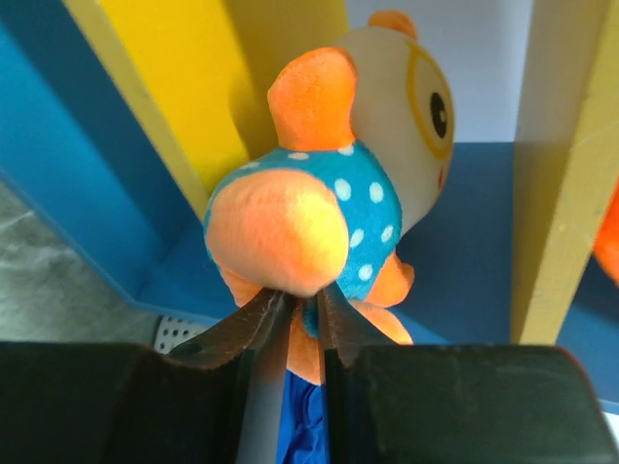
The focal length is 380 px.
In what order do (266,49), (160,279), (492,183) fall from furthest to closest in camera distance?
(160,279), (492,183), (266,49)

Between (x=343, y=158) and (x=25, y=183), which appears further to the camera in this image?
(x=25, y=183)

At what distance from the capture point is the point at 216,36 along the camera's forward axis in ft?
0.491

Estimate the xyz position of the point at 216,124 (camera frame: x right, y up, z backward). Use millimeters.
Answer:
(-37, 43, -155)

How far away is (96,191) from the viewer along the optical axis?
25.1 cm

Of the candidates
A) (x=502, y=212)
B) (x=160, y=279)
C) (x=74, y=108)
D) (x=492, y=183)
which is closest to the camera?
(x=74, y=108)

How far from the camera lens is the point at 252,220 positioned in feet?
0.384

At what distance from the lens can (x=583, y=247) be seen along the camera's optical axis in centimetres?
11.2

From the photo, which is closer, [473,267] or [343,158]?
[343,158]

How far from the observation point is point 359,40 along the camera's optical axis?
0.171 m

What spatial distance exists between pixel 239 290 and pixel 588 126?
4.31 inches

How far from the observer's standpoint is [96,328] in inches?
10.75

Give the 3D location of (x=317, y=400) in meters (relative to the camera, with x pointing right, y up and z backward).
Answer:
(0.006, -0.139, -0.317)

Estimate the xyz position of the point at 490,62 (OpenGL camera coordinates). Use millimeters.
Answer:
(165, 154, -342)

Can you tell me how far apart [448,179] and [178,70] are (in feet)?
0.722

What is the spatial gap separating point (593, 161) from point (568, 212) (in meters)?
0.018

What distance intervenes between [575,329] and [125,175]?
0.292 m

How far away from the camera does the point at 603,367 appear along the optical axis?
0.589 ft

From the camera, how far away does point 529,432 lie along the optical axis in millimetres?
29

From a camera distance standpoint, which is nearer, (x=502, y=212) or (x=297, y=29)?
(x=297, y=29)

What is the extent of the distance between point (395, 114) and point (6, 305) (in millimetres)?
236

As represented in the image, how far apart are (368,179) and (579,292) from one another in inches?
5.88

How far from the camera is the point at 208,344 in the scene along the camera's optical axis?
0.251ft
